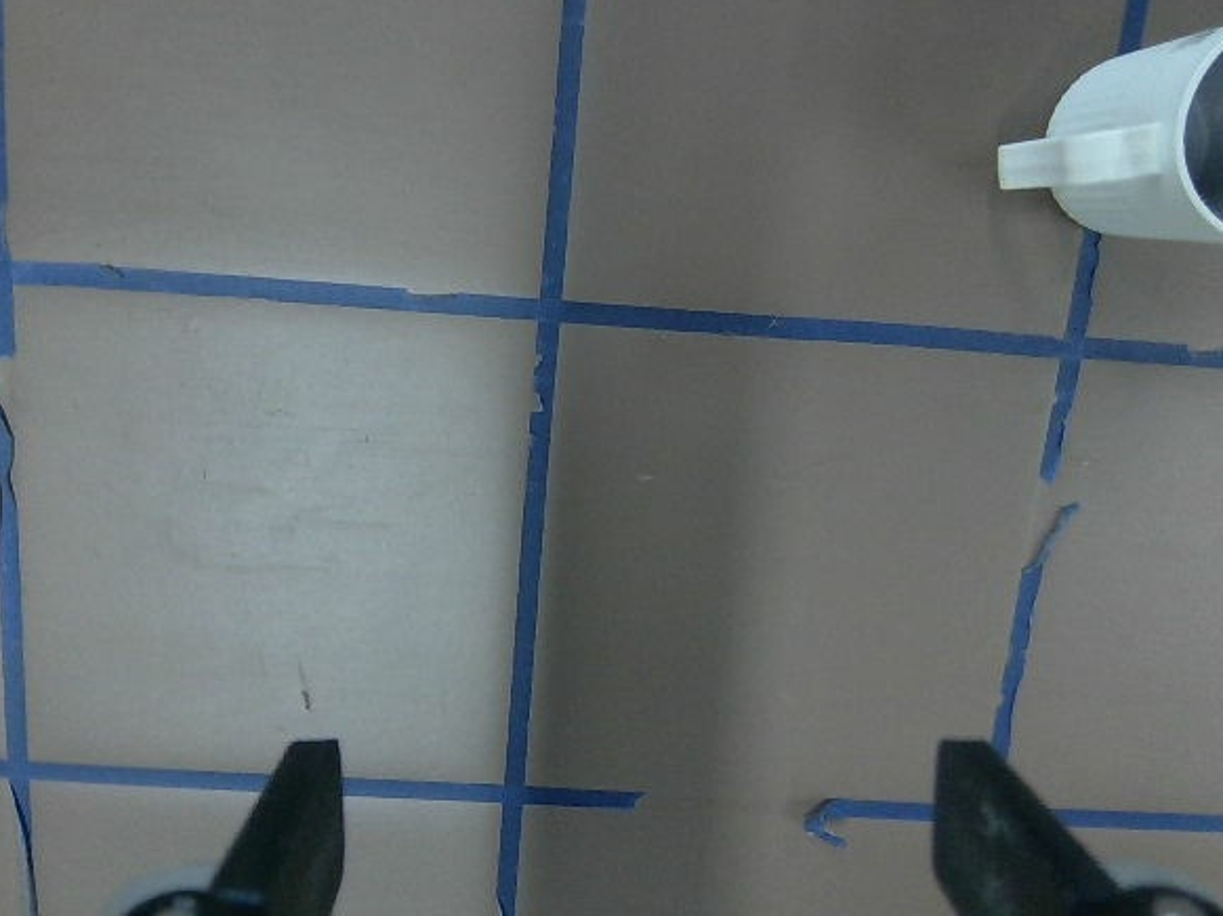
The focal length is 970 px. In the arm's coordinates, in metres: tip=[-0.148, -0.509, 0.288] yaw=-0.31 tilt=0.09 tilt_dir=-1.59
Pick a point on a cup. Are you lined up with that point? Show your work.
Cup: at (1127, 158)
Where the gripper would land: (566, 418)
Error right in the image: about 0.197 m
Error up in the image: about 0.108 m
Image right, in the arm's axes = (cos(yaw), sin(yaw)) = (cos(-0.31), sin(-0.31)) = (0.952, -0.305)
Image up, in the arm's axes = (-sin(yaw), cos(yaw)) = (0.305, 0.952)
Move = error right * image right + error up * image up = 0.197 * (0.952, -0.305) + 0.108 * (0.305, 0.952) = (0.220, 0.043) m
New position = tip + move = (-0.148, -0.509) + (0.220, 0.043) = (0.072, -0.466) m
Distance to move = sqrt(0.220^2 + 0.043^2) = 0.224 m
Lined up (within 0.02 m)? 0.224 >= 0.02, so no
